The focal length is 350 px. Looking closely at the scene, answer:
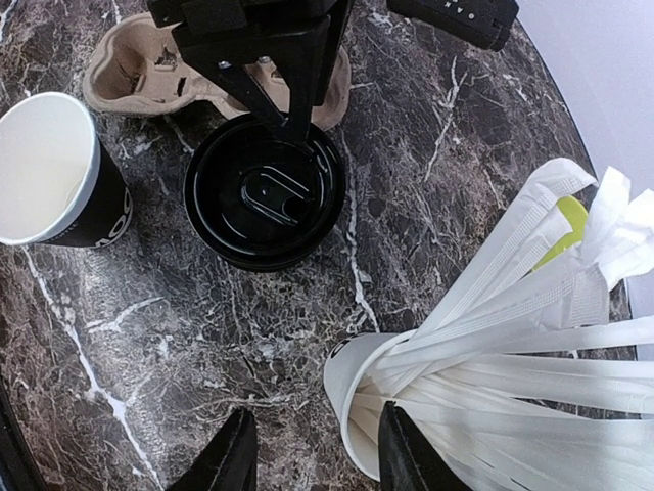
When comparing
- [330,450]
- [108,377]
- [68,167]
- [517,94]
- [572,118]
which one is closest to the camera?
[68,167]

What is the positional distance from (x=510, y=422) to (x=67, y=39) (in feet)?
1.549

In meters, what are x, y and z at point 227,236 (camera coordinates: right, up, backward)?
(-0.049, 0.005, -0.187)

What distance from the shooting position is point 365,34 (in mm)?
318

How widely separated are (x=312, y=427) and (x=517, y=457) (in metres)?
0.175

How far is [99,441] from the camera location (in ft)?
0.715

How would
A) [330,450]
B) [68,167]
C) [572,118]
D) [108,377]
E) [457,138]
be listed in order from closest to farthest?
[68,167] < [108,377] < [330,450] < [457,138] < [572,118]

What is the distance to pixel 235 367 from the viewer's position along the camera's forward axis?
25.1 cm

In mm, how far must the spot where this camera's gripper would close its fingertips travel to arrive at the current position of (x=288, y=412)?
179

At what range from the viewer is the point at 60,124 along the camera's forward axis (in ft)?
0.486

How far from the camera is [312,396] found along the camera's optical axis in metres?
0.258

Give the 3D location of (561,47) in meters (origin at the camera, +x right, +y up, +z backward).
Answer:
(0.349, 0.283, -0.360)

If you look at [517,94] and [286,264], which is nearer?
[286,264]

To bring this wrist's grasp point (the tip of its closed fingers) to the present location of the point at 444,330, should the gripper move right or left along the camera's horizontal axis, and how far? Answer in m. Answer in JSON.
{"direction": "right", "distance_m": 0.047}

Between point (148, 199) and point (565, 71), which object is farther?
point (565, 71)

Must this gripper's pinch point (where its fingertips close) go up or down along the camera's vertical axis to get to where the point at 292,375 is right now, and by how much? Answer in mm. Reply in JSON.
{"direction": "down", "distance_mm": 48}

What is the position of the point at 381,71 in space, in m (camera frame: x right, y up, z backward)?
(0.064, 0.173, -0.313)

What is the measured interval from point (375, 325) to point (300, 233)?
12.5 centimetres

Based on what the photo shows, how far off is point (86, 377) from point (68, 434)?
5.8 centimetres

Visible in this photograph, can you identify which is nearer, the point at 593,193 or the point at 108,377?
the point at 108,377

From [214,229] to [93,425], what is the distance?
203 mm

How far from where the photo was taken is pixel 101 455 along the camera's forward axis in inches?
8.51

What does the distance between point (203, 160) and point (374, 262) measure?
0.159 m

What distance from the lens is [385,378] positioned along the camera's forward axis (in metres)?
0.179

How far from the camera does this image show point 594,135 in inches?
14.53

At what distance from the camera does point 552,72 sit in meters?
0.394

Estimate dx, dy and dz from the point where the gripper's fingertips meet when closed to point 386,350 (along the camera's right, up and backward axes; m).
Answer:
(0.033, 0.001, -0.070)
